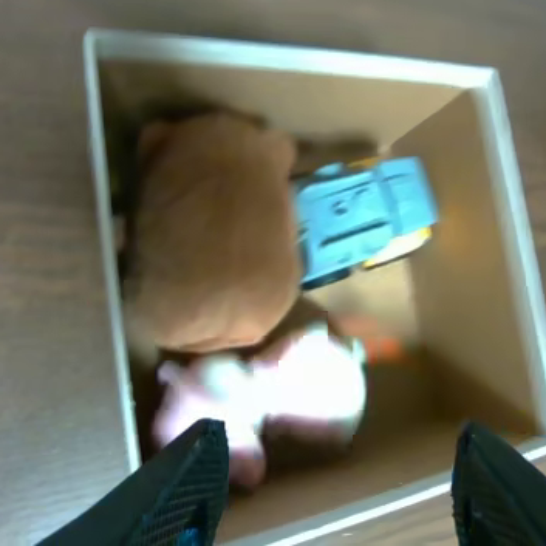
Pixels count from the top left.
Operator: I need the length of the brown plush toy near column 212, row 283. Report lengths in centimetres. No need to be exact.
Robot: Approx. 10 cm.
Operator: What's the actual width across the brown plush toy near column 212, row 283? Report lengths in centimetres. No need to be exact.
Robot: Approx. 7 cm.
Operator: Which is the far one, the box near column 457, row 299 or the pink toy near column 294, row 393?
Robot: The box.
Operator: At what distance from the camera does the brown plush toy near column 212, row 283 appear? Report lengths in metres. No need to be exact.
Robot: Approx. 0.20 m.
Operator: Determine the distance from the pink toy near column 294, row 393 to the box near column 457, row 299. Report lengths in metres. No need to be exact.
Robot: Approx. 0.11 m.
